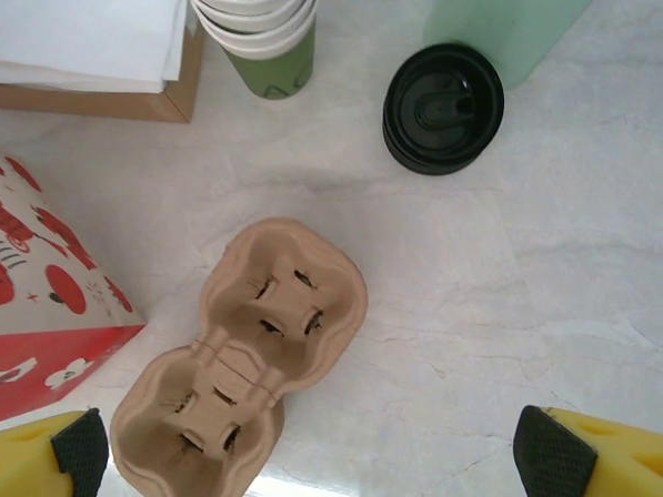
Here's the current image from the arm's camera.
### How far must I translate sideways so my jaws align with the black lid? In mm, please. Roughly is fine.
Right by 110 mm.

### how far away is the black lid from the camera in this shot
In mm, please. Roughly is fine.
Approximately 344 mm.

### Does the robot need to move its hand up or down, as its camera sees things, to point at the black lid?
Up.

